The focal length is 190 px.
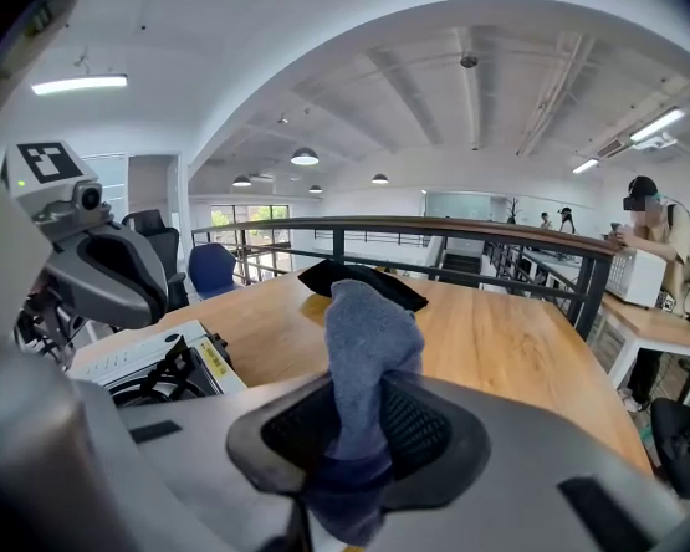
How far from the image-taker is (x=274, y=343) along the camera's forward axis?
0.340 meters

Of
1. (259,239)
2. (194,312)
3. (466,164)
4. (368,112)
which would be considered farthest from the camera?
(259,239)

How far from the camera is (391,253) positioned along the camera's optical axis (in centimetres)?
633.3

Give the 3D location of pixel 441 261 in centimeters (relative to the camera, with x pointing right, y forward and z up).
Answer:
(292.7, 520.6, 44.0)

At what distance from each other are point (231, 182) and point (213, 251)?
499.7 centimetres

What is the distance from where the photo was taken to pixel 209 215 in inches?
200.53

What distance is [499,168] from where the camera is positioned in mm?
3859

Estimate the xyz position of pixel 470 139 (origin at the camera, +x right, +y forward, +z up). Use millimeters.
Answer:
(3343, 3797, 3785)

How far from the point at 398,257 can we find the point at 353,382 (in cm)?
632.3

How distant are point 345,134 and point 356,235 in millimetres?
3536

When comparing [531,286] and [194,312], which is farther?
[531,286]

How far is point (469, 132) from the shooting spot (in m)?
3.502

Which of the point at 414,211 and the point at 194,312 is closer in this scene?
the point at 194,312

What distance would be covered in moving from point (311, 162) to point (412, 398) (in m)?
3.788

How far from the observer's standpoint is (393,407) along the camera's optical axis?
0.250 feet

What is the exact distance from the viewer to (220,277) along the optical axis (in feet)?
5.125

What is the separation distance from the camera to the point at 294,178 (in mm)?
6288

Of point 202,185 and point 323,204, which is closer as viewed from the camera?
point 202,185

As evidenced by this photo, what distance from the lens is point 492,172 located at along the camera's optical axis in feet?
13.129

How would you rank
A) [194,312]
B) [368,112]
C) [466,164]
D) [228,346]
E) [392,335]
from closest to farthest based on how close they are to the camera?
1. [392,335]
2. [228,346]
3. [194,312]
4. [368,112]
5. [466,164]

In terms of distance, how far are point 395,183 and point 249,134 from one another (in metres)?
4.477

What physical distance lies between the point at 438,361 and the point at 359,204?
270.64 inches

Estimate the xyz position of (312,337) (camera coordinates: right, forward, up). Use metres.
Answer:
(-0.065, 0.359, -0.121)
